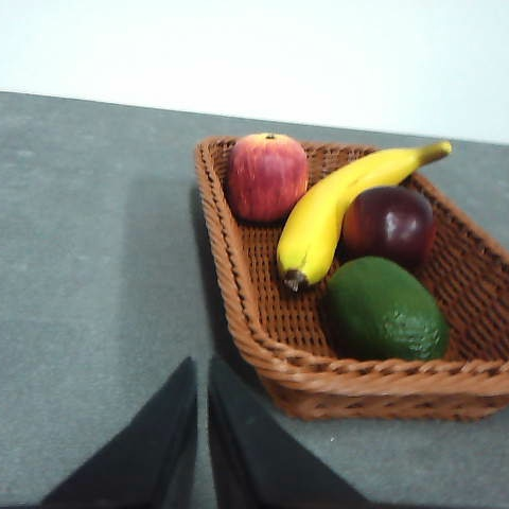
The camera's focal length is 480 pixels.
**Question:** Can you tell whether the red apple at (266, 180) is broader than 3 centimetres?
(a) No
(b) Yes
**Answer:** (b)

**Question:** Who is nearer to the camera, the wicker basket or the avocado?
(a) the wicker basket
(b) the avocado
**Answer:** (b)

